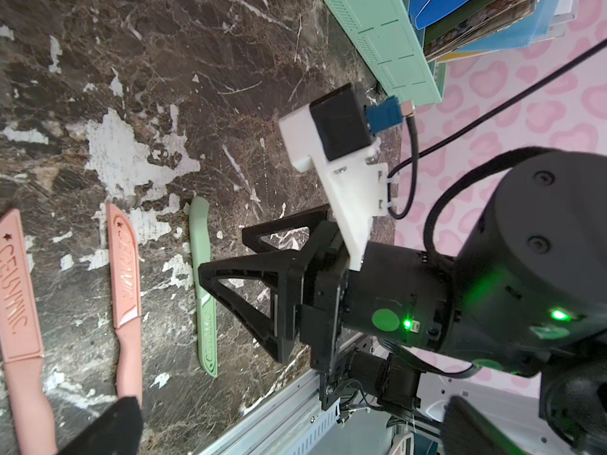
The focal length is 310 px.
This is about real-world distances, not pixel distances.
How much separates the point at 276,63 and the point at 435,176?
1.889 ft

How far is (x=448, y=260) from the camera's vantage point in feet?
0.608

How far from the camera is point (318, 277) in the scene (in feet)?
0.555

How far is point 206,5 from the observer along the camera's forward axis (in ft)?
0.901

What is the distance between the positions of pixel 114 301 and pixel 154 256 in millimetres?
44

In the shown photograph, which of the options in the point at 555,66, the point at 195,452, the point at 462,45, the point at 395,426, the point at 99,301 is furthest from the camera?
the point at 395,426

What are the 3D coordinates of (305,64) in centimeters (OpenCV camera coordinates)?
(0.1, -19.3, 39.9)

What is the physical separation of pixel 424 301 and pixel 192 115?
0.231 meters

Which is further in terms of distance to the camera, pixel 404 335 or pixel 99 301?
pixel 99 301

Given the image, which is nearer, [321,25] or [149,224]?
[149,224]

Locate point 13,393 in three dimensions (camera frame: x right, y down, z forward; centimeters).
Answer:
(-17.5, 9.4, 17.5)

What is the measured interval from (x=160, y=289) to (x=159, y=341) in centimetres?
4.3

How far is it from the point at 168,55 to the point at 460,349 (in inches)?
11.19

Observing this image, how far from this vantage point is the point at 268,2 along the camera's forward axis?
1.106 ft

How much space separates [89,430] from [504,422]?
0.604 m

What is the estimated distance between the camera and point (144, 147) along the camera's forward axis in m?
0.238

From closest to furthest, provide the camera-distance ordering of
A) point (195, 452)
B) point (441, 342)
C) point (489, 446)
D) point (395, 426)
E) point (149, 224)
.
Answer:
1. point (489, 446)
2. point (441, 342)
3. point (149, 224)
4. point (195, 452)
5. point (395, 426)

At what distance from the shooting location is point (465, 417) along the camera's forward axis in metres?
0.085

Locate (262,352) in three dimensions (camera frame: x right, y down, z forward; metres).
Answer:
(-0.051, 0.144, 0.372)

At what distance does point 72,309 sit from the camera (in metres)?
0.204

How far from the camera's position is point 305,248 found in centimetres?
19.1

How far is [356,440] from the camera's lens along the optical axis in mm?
634
